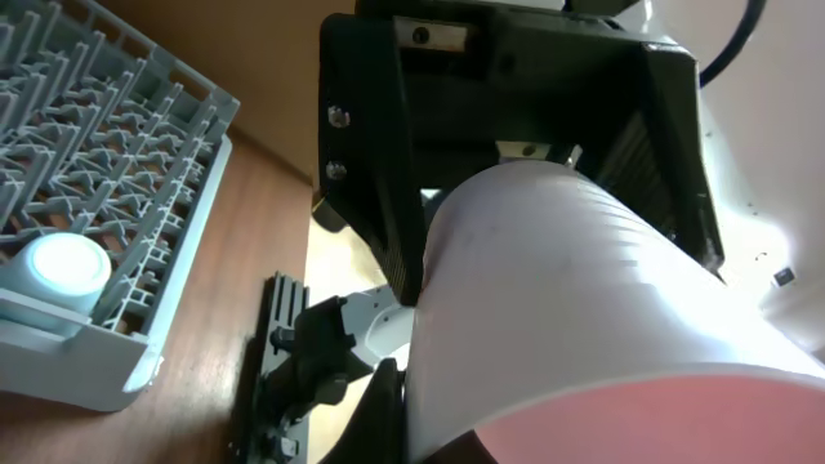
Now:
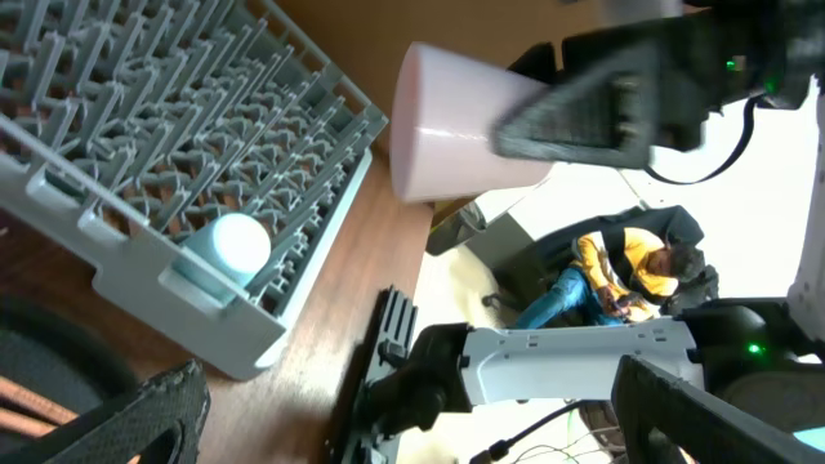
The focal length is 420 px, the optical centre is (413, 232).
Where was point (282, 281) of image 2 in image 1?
[145, 294]
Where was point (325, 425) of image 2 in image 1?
[226, 429]
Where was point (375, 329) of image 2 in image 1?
[265, 319]
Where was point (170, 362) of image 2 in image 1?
[12, 418]
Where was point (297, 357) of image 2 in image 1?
[179, 369]
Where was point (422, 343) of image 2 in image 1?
[301, 326]
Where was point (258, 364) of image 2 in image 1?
[127, 389]
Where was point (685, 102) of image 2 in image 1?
moved
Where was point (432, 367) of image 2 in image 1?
[319, 344]
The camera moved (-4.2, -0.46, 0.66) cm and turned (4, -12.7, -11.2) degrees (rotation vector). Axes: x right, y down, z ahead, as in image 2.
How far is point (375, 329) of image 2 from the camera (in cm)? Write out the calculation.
Same point in image 1: (265, 319)
Lens distortion: small
Without the rotation = (265, 319) rotated by (-4, 12.7, 11.2) degrees = (346, 324)
Parallax in x = 346 - 375 = -29 px
Pixels from centre = 346 - 413 = -67 px
Depth = (focal length × move right - pixels from centre × move ahead) / parallax = (420 × (-4.2) - (-67) × 0.66) / (-29) = (-1764 - (-44.22)) / (-29) = -1719.78 / (-29) = 59.3 cm
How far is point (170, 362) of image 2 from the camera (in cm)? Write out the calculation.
Same point in image 1: (12, 418)
Lens distortion: small
Without the rotation = (12, 418) rotated by (-4, 12.7, 11.2) degrees = (129, 357)
Parallax in x = 129 - 170 = -41 px
Pixels from centre = 129 - 413 = -284 px
Depth = (focal length × move right - pixels from centre × move ahead) / parallax = (420 × (-4.2) - (-284) × 0.66) / (-41) = (-1764 - (-187.44)) / (-41) = -1576.56 / (-41) = 38.5 cm
